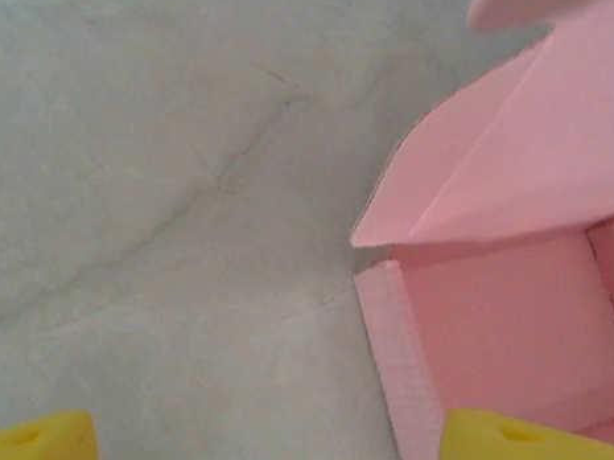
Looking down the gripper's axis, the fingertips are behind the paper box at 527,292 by 16.4 cm.
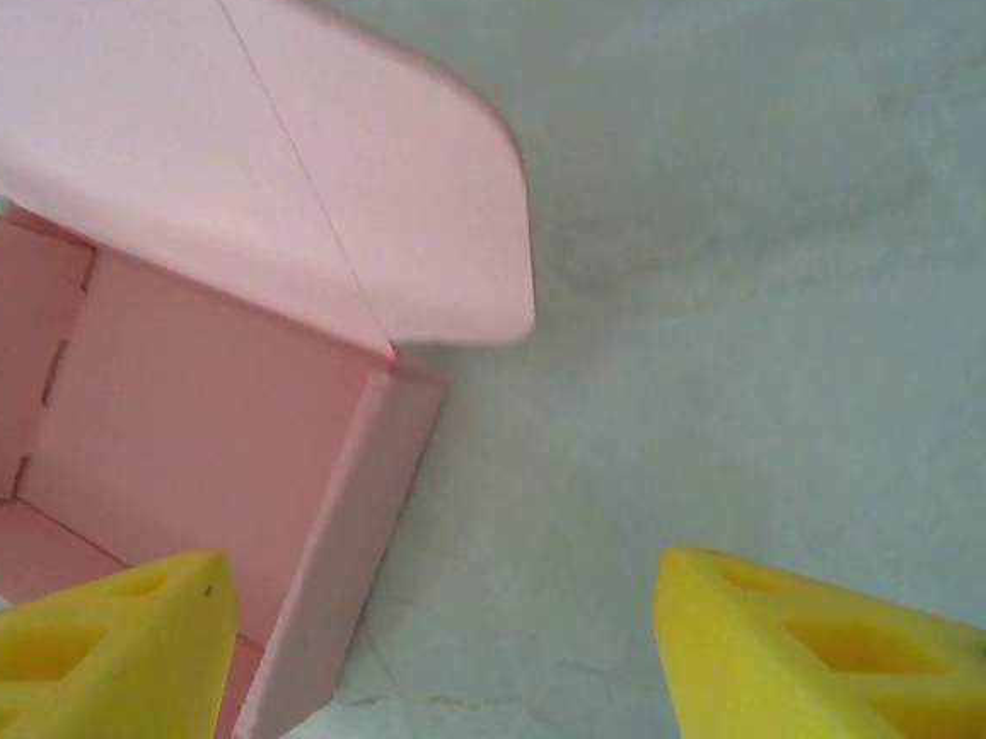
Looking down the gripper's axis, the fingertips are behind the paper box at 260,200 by 5.9 cm.
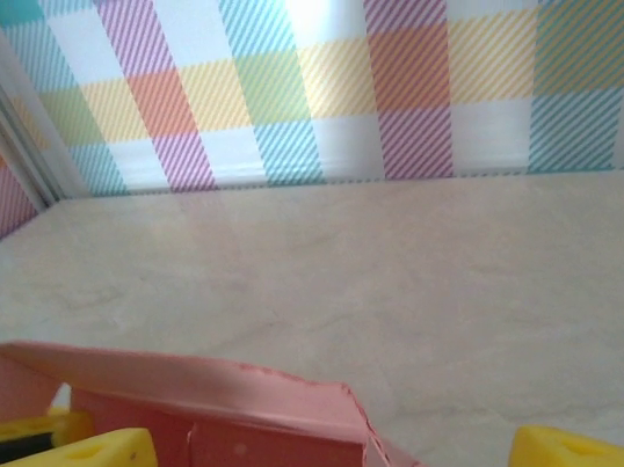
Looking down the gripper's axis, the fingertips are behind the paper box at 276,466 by 12.1 cm.
